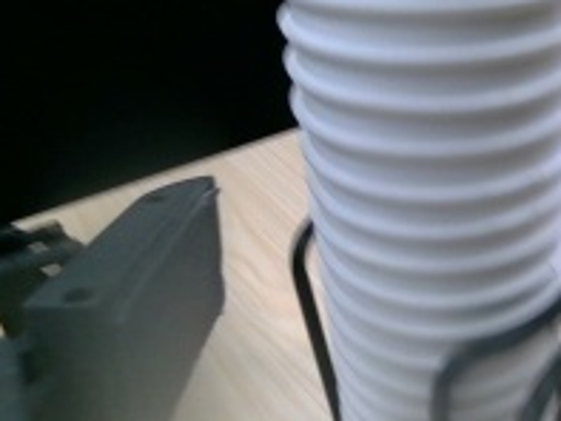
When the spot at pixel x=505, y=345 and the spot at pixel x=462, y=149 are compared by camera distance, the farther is the spot at pixel x=505, y=345.
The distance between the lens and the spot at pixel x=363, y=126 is 155 mm.
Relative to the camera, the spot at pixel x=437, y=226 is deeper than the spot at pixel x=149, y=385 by 85 mm.
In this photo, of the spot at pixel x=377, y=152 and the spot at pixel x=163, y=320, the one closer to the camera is the spot at pixel x=163, y=320.
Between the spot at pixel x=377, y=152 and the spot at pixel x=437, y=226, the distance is 27 mm.
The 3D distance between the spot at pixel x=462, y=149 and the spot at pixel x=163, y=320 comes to 94 mm.
